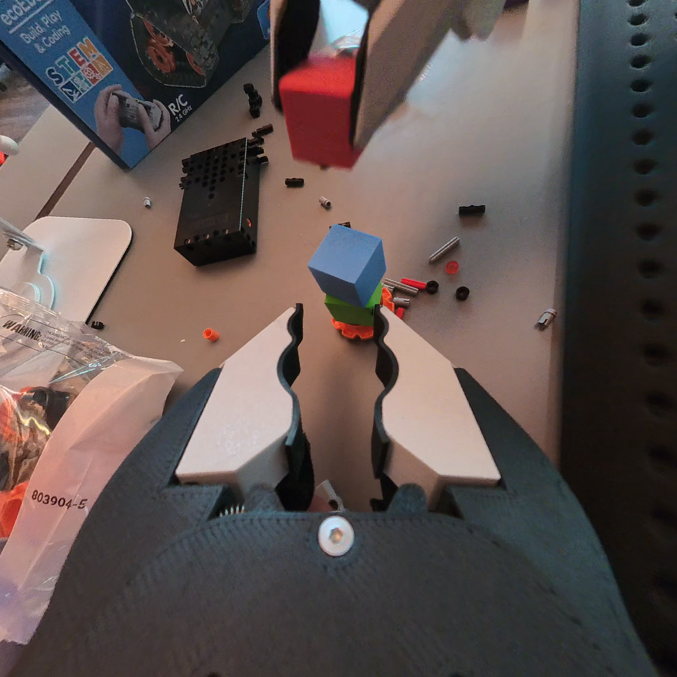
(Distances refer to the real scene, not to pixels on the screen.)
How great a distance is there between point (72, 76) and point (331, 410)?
1.170ft

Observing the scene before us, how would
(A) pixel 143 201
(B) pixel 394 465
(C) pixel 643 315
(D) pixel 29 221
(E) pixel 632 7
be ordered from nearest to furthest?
(B) pixel 394 465 → (C) pixel 643 315 → (E) pixel 632 7 → (A) pixel 143 201 → (D) pixel 29 221

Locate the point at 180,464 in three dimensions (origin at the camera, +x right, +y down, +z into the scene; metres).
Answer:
(-0.036, 0.029, 0.065)

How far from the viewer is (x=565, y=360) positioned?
14.4 cm

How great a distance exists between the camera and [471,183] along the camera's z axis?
0.20m

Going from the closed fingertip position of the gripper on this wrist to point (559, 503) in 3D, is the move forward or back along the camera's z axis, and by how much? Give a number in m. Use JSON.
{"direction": "back", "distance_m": 0.094}

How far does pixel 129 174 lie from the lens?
0.31 meters

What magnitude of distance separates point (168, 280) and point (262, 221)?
9.4cm

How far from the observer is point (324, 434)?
16.5 cm

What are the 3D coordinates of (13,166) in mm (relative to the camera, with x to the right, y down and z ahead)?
(-445, -235, 389)

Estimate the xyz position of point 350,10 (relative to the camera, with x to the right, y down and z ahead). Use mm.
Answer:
(13, -371, 321)

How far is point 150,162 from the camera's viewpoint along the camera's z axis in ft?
1.02

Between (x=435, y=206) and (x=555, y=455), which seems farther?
(x=435, y=206)

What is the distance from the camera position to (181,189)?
28.0 cm

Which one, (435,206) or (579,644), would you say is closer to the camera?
(579,644)

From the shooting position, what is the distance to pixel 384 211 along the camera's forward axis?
21.1 centimetres

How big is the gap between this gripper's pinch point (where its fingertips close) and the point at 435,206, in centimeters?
11.6

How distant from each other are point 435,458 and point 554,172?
22.0cm

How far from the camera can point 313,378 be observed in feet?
0.59

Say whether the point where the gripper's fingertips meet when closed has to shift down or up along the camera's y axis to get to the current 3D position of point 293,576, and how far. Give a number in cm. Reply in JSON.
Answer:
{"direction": "down", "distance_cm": 5.3}

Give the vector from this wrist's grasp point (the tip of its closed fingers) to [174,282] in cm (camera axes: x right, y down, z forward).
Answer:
(-13.7, -3.1, 8.6)

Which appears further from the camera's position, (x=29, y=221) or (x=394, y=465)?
(x=29, y=221)

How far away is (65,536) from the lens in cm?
15.0

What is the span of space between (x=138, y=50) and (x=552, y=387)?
43.0cm

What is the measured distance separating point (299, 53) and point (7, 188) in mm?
510

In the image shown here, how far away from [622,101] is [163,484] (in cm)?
29.3

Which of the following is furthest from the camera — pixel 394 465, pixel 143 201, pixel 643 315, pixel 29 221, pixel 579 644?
pixel 29 221
